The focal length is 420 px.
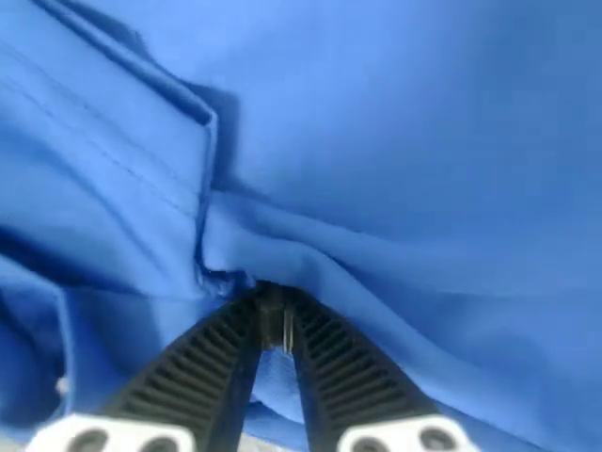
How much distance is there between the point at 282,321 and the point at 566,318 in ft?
0.284

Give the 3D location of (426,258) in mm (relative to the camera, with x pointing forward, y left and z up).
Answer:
(130, -36, -10)

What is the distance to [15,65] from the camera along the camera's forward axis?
11.2 centimetres

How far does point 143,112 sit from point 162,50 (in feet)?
0.058

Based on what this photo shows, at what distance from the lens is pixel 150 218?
12.5 centimetres

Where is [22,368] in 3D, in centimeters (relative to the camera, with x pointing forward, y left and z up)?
(12.8, 8.7, -4.3)

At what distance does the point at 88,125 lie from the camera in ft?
0.382

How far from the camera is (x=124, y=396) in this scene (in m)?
0.080

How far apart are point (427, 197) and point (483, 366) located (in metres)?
0.057

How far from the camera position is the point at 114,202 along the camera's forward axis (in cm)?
12.4

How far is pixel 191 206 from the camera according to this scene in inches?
4.82

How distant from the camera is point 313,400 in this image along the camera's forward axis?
0.089m

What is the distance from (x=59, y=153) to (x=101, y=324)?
0.053 metres

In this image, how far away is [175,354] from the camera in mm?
93
